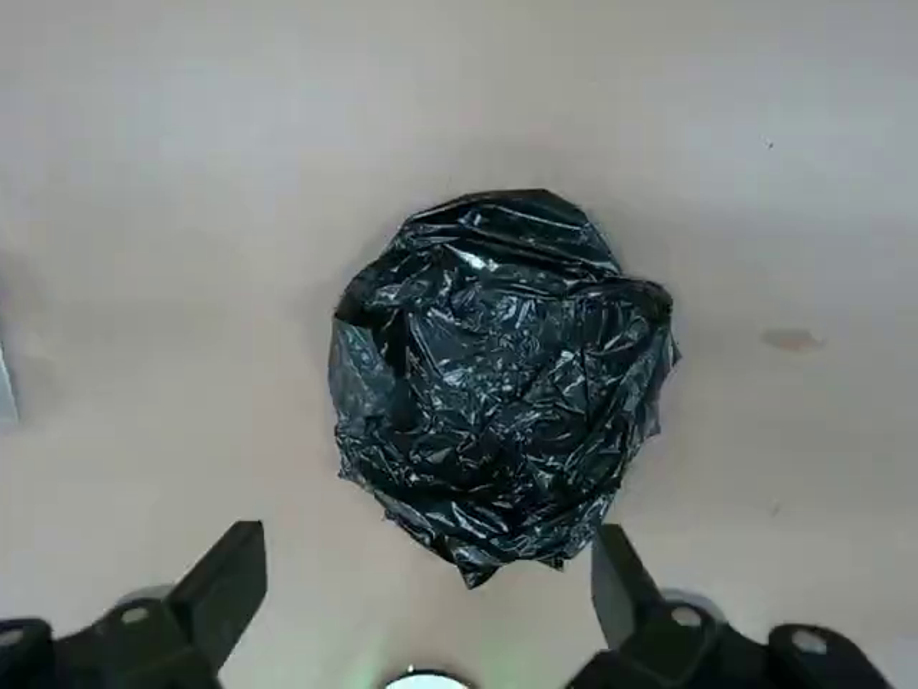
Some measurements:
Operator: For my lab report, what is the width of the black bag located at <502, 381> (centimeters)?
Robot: 32.8 centimeters
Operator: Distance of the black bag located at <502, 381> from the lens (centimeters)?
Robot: 56.8 centimeters
